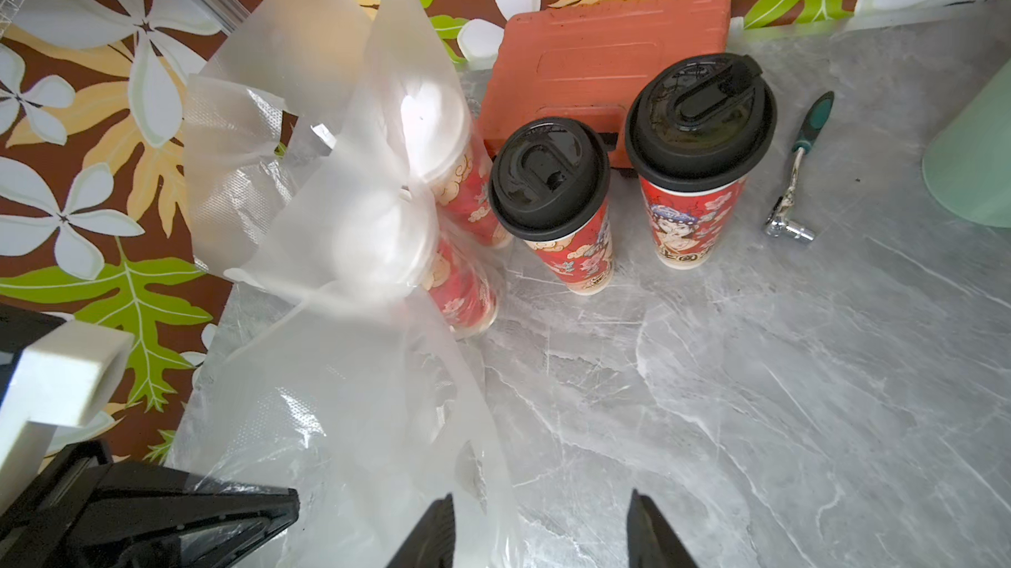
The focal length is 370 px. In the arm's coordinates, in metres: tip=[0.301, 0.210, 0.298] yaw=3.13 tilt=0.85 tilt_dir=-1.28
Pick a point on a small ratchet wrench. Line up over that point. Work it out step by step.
Small ratchet wrench: at (801, 166)
Going straight down, the gripper lands at: (629, 469)
Error right in the picture ≈ 0.190 m
Error up in the picture ≈ 0.270 m
Picture right, in the arm's axes = (cos(yaw), sin(yaw)) = (cos(3.13), sin(3.13)) = (-1.000, 0.012)
Picture up, in the arm's axes = (-sin(yaw), cos(yaw)) = (-0.012, -1.000)
Move = error right × picture right + error up × picture up = 0.190 × (-1.000, 0.012) + 0.270 × (-0.012, -1.000) = (-0.193, -0.268) m
Target = tip + move = (0.301, 0.210) + (-0.193, -0.268) = (0.108, -0.058) m
Distance to move = √((-0.193)² + (-0.268)²) = 0.330 m
Lined up to begin with (within 0.02 m)? 0.330 ≥ 0.02, so no
